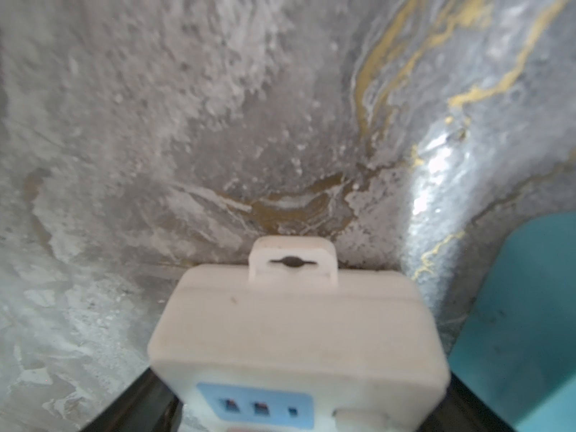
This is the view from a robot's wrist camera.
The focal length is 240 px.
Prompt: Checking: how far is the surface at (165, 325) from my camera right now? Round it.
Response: Roughly 7 centimetres from the viewpoint.

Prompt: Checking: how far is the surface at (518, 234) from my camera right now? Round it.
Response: Roughly 7 centimetres from the viewpoint.

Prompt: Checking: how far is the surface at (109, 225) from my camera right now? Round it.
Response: Roughly 8 centimetres from the viewpoint.

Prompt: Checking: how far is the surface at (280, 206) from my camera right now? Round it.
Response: Roughly 7 centimetres from the viewpoint.

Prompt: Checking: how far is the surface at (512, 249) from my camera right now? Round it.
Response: Roughly 7 centimetres from the viewpoint.

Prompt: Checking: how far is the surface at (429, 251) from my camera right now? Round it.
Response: Roughly 7 centimetres from the viewpoint.

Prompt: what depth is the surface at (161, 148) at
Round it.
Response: I'd estimate 6 centimetres.

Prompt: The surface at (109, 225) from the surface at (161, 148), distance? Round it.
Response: They're about 4 centimetres apart.

